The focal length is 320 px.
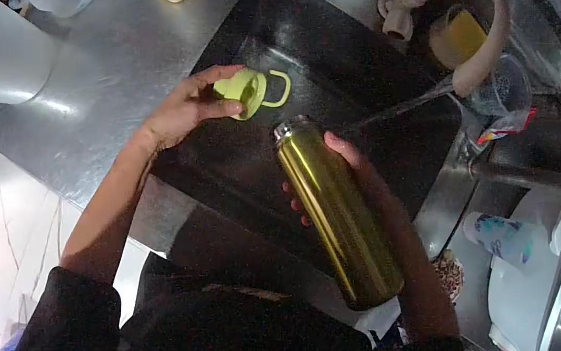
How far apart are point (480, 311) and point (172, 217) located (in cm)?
72.0

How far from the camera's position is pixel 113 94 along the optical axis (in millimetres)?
446

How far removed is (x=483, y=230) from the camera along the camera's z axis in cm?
51.1

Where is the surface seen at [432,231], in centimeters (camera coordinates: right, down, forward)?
(30.3, 9.7, 57.6)

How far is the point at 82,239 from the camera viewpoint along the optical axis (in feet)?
0.980

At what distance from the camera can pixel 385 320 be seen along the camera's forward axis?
55.6 cm

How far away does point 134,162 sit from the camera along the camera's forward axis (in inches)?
13.15

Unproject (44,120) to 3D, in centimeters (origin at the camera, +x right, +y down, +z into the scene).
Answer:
(-38.4, -10.7, 42.9)

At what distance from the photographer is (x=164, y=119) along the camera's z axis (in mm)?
342

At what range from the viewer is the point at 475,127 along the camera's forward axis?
55.7 centimetres

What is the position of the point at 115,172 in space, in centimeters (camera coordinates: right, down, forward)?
(-18.2, -0.7, 32.6)

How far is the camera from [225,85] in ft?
1.257

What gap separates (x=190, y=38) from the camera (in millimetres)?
471
